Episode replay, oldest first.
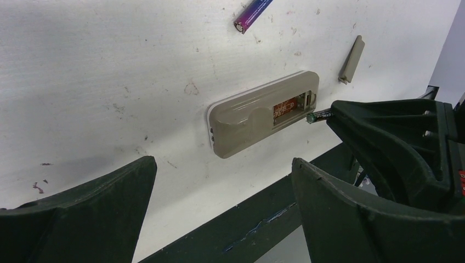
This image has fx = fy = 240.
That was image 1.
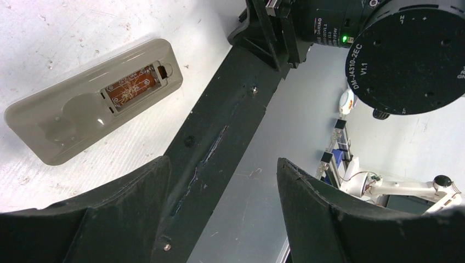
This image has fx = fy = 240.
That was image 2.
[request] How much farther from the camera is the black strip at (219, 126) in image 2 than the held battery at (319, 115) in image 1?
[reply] 9.0 cm
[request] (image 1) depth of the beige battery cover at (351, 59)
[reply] 29.3 cm
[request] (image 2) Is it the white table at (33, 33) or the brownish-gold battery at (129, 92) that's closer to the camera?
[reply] the white table
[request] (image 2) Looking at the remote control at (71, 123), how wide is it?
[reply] 4.8 cm
